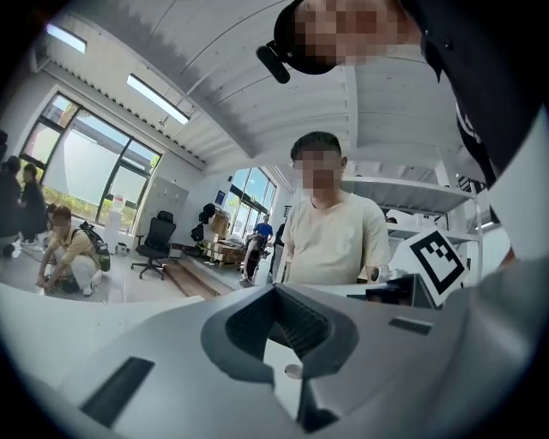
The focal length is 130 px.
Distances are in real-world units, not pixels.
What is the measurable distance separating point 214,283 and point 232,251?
1238 mm

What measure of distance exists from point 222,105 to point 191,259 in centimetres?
316.0

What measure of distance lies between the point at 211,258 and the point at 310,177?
10.593 ft

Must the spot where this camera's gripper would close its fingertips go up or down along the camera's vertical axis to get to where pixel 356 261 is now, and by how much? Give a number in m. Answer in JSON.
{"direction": "down", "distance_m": 0.102}

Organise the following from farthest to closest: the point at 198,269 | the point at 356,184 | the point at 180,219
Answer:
the point at 180,219 > the point at 198,269 > the point at 356,184

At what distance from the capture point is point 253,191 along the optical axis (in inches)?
205.20

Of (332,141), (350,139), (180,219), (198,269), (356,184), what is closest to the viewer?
(332,141)

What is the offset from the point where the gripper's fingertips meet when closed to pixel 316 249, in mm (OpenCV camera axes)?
(166, 65, 380)

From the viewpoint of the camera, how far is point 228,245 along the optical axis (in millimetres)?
3516

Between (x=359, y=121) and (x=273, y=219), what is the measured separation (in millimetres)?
4792

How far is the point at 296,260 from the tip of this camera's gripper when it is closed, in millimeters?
459

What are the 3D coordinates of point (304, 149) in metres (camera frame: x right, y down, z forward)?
(0.109, -0.247, 0.413)

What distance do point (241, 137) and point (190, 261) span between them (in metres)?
2.965

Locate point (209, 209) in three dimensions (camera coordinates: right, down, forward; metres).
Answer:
(-1.816, -0.298, 3.497)

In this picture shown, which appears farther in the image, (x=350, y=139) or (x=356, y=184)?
(x=350, y=139)

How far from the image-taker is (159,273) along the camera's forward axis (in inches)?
70.64

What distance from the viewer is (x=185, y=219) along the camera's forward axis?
311.6cm

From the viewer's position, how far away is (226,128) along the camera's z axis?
189.1cm

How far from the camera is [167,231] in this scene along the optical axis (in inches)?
80.34

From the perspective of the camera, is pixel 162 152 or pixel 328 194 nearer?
pixel 328 194

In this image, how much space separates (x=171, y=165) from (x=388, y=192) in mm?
4239

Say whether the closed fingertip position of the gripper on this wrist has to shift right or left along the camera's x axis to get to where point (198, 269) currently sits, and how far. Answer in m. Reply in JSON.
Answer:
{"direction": "left", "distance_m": 1.558}

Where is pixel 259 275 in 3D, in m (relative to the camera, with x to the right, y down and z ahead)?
(-0.313, 1.294, 2.855)

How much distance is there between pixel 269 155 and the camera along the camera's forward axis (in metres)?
2.385

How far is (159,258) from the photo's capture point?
1.682 meters

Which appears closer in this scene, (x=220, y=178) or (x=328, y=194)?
(x=328, y=194)

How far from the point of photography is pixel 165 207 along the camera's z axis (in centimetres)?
232.5
